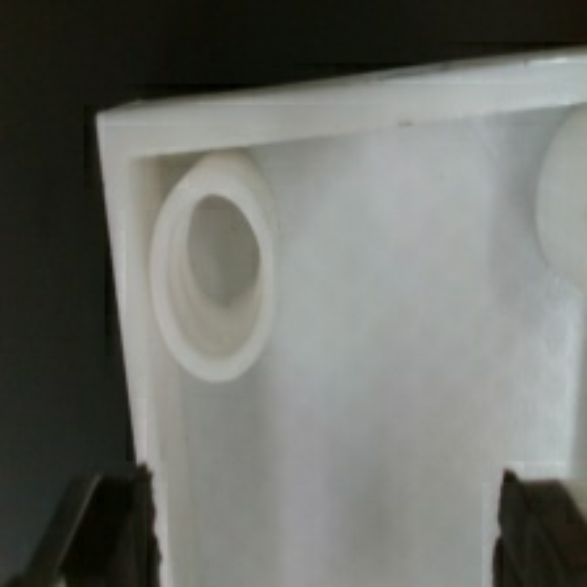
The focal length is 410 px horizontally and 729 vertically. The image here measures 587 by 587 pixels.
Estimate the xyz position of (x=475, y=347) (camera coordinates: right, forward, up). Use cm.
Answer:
(5.9, 13.9, -1.1)

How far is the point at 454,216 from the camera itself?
0.13 metres

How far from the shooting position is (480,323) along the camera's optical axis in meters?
0.14

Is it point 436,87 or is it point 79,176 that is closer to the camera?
point 436,87

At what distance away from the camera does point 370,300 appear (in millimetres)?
135

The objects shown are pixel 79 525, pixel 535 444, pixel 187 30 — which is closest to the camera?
pixel 79 525

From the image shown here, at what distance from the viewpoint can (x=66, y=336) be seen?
0.14m

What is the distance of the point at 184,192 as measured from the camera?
102 millimetres

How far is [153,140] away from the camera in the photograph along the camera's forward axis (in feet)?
0.33

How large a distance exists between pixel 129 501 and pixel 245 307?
0.06 meters

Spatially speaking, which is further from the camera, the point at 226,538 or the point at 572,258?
the point at 226,538

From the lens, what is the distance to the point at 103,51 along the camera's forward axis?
0.12 meters

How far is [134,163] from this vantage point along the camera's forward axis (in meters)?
0.10

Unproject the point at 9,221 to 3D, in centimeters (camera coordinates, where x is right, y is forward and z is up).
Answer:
(-9.2, 13.3, 1.2)

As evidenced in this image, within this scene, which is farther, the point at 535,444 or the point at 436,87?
the point at 535,444

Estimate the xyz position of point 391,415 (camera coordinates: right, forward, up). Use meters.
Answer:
(0.032, 0.142, -0.025)

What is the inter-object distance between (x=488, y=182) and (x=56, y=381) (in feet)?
0.48

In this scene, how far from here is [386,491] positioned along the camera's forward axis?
148 millimetres

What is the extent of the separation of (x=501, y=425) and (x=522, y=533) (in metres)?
0.08

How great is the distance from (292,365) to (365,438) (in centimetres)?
3.0

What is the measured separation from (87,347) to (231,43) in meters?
0.07

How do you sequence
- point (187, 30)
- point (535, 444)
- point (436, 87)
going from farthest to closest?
point (535, 444)
point (187, 30)
point (436, 87)

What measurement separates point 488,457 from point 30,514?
16.5 centimetres
